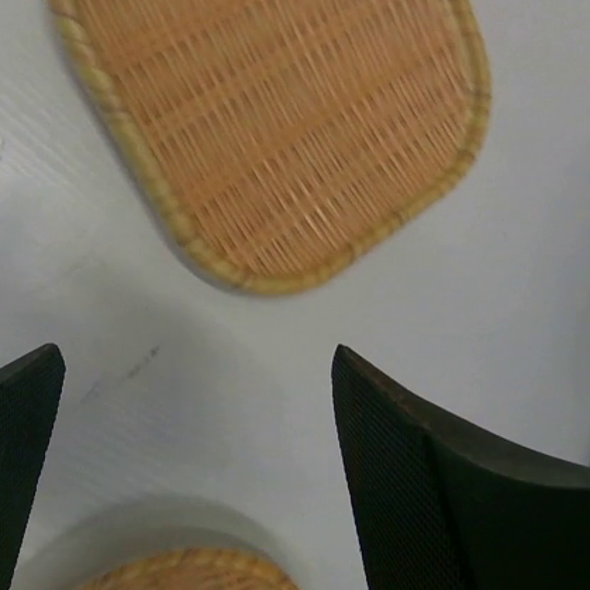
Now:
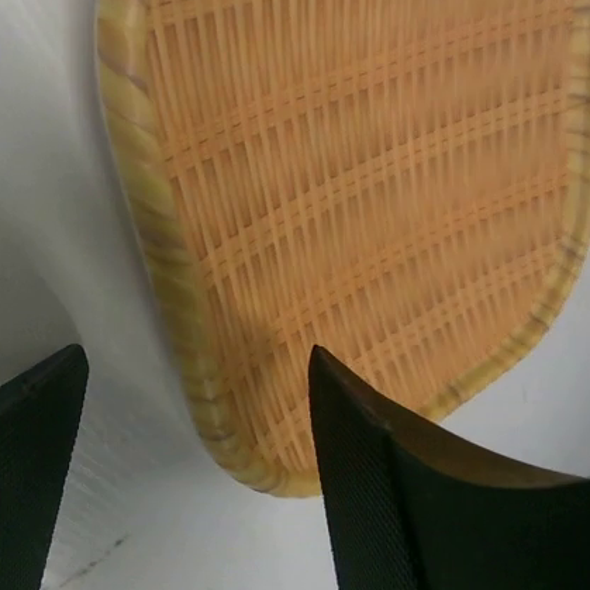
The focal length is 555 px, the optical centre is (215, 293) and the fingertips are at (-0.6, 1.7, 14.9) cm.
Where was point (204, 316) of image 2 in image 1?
[158, 160]
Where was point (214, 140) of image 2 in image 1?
[139, 51]
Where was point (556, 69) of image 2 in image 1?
out of view
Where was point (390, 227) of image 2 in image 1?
[303, 99]
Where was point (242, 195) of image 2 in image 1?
[169, 85]
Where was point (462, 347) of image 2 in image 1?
[397, 181]
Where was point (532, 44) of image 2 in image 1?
out of view
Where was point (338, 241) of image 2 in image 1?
[260, 113]
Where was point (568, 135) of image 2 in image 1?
[437, 4]
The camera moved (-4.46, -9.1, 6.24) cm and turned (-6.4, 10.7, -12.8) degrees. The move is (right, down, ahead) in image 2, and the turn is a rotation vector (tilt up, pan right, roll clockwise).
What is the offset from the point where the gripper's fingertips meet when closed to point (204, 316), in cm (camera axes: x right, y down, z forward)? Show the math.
In image 1: (158, 160)
Lens distortion: small
Corrected for the turn = (158, 160) rotated by (6.4, -10.7, 12.8) degrees = (88, 65)
Parallax in y = 65 − 316 = -251 px
Pixels from centre = 65 − 293 = -228 px
Depth = (focal length × move down − pixels from centre × move ahead) / parallax = (555 × (-9.1) − (-228) × 6.24) / (-251) = (-5050.5 − (-1422.72)) / (-251) = -3627.78 / (-251) = 14.5 cm
Right of the camera = (x − centre x) × depth / focal length = (204 − 215) × 14.5 / 555 = -0.3 cm
Down from the camera = (y − centre y) × depth / focal length = (316 − 293) × 14.5 / 555 = 0.6 cm
From the fingertips = (right, down, depth) − fingertips = (-0.3, 0.6, 14.5) − (-0.6, 1.7, 14.9) = (0.3, -1.1, -0.4) cm
Between the fingers? maybe
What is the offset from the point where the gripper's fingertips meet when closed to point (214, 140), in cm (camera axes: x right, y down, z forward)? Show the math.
In image 1: (139, 51)
Lens distortion: small
Corrected for the turn = (139, 51) rotated by (6.4, -10.7, 12.8) degrees = (92, -62)
Parallax in y = -62 − 140 = -202 px
Pixels from centre = -62 − 293 = -355 px
Depth = (focal length × move down − pixels from centre × move ahead) / parallax = (555 × (-9.1) − (-355) × 6.24) / (-202) = (-5050.5 − (-2215.2)) / (-202) = -2835.3 / (-202) = 14.0 cm
Right of the camera = (x − centre x) × depth / focal length = (214 − 215) × 14.0 / 555 = 0.0 cm
Down from the camera = (y − centre y) × depth / focal length = (140 − 293) × 14.0 / 555 = -3.9 cm
From the fingertips = (right, down, depth) − fingertips = (0.0, -3.9, 14.0) − (-0.6, 1.7, 14.9) = (0.6, -5.6, -0.9) cm
Between the fingers? no
